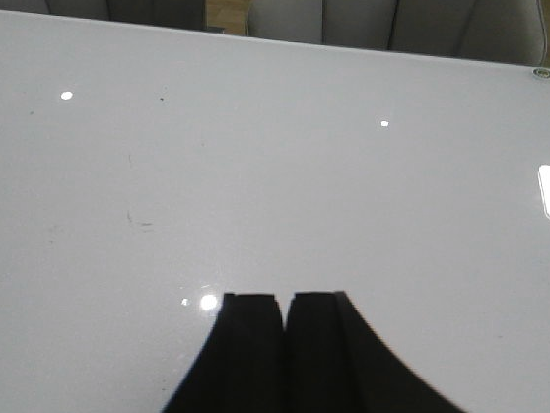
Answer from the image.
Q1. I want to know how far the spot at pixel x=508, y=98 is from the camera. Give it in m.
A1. ~0.66 meters

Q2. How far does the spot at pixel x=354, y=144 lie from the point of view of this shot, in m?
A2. ~0.59 meters

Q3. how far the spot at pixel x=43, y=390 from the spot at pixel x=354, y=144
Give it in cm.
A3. ~41 centimeters

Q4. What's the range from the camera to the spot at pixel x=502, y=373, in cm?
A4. ~40 centimeters

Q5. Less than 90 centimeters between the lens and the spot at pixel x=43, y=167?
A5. yep

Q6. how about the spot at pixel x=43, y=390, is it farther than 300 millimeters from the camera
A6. yep

